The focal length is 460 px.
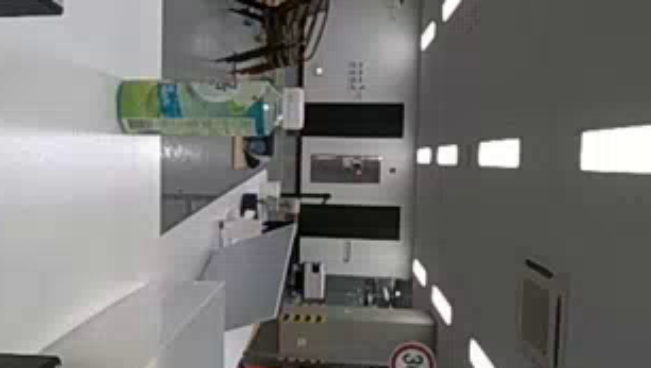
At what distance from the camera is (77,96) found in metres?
0.37

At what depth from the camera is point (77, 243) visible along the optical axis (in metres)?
0.37

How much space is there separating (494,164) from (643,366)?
3.02 m

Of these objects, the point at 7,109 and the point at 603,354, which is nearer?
the point at 7,109

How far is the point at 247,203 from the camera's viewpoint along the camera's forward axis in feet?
4.94

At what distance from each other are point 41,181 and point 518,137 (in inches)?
197.03

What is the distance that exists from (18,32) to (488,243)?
573.1cm

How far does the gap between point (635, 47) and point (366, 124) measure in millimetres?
8465

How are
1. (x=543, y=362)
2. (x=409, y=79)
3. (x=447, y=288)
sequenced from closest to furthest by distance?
(x=543, y=362) < (x=447, y=288) < (x=409, y=79)

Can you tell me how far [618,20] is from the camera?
10.254ft

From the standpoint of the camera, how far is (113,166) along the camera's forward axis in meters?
0.43

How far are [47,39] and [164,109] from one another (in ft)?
0.40

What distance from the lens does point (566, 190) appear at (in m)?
3.70

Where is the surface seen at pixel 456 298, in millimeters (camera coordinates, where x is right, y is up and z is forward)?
(1895, -1690, 6925)

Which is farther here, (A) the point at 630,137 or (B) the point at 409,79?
(B) the point at 409,79

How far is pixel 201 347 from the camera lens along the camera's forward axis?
545 mm

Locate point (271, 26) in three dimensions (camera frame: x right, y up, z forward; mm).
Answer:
(-466, 1329, 3858)

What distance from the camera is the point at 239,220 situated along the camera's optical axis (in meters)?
1.31

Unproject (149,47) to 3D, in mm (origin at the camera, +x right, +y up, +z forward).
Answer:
(-208, 161, 527)

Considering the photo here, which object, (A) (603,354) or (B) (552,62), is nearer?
(A) (603,354)

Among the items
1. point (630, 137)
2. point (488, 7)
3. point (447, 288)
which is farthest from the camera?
point (447, 288)

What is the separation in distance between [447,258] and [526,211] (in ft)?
10.56

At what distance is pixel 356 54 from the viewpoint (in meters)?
11.23
